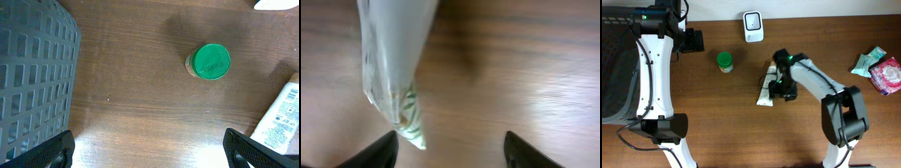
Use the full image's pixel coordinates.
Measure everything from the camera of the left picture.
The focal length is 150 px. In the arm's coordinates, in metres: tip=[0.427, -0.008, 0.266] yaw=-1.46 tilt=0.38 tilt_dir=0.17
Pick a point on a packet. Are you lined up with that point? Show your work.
Packet: pixel (280, 118)
Going straight down, the gripper lands at: (152, 89)
Gap right in the picture ~ 0.290 m
Gap up in the picture ~ -0.060 m
Picture right, in the arm's axes = (cos(yaw), sin(yaw)) = (cos(-1.46), sin(-1.46)) = (0.111, -0.994)
Picture up, in the arm's axes = (-sin(yaw), cos(yaw)) = (0.994, 0.111)
Move = gap right * picture right + gap up * picture up = 0.290 * (0.111, -0.994) + (-0.060) * (0.994, 0.111) = (-0.027, -0.295) m
New position = tip + move = (0.427, -0.008) + (-0.027, -0.295) = (0.400, -0.303) m
Length of the move = sqrt((-0.027)**2 + (-0.295)**2) = 0.296 m
Lined up (within 0.02 m)? 0.296 >= 0.02, so no
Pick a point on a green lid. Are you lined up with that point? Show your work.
Green lid: pixel (211, 61)
Going straight down, the gripper lands at: (152, 89)
Gap right in the picture ~ 0.108 m
Gap up in the picture ~ 0.061 m
Picture right, in the arm's axes = (cos(yaw), sin(yaw)) = (cos(-1.46), sin(-1.46)) = (0.111, -0.994)
Picture up, in the arm's axes = (-sin(yaw), cos(yaw)) = (0.994, 0.111)
Move = gap right * picture right + gap up * picture up = 0.108 * (0.111, -0.994) + 0.061 * (0.994, 0.111) = (0.073, -0.101) m
New position = tip + move = (0.427, -0.008) + (0.073, -0.101) = (0.500, -0.109) m
Length of the move = sqrt(0.073**2 + (-0.101)**2) = 0.125 m
Lined up (within 0.02 m)? 0.125 >= 0.02, so no
